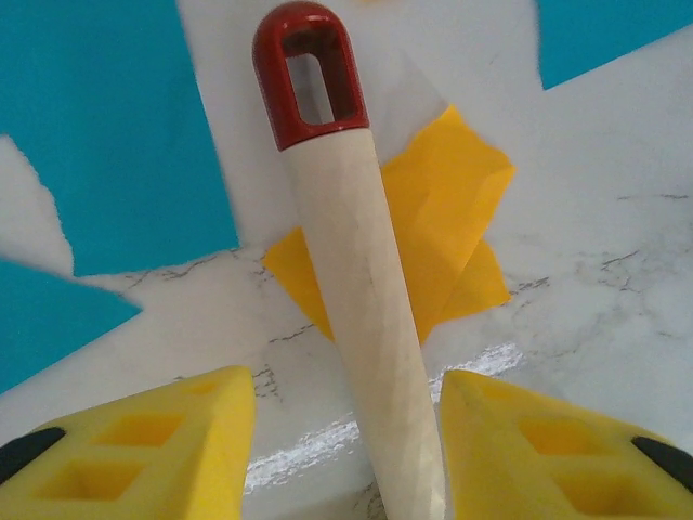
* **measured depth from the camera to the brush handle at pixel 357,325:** 4.1 in.
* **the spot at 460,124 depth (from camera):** 4.8 in.
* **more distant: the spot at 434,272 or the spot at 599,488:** The spot at 434,272.
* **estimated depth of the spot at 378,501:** 5.1 in.
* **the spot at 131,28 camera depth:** 4.1 in.
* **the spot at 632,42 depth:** 5.0 in.
